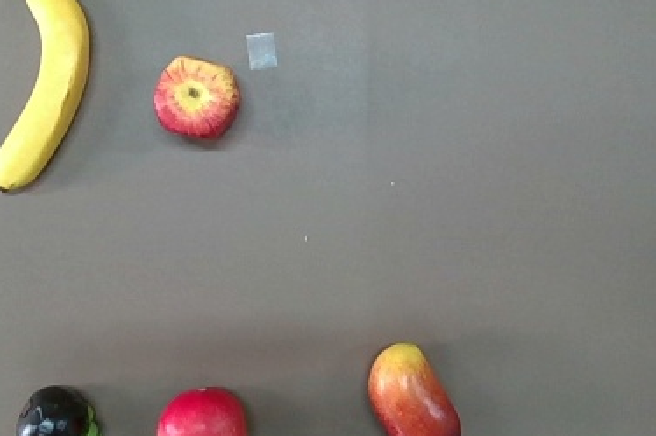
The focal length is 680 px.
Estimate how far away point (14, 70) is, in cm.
59.3
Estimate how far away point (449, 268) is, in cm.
60.9
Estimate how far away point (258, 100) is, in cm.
59.5
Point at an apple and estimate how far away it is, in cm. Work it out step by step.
Position in the image: (197, 100)
Edge pixels: (155, 88), (238, 109)
Size in the image = √((238 - 155)² + (109 - 88)²) = 86 px
True size ≈ 6.9 cm
Distance from the camera = focal length × true size / size in the image = 680 × 6.9 / 86 = 54.6 cm
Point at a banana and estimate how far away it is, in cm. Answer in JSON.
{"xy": [49, 79], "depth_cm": 56.4}
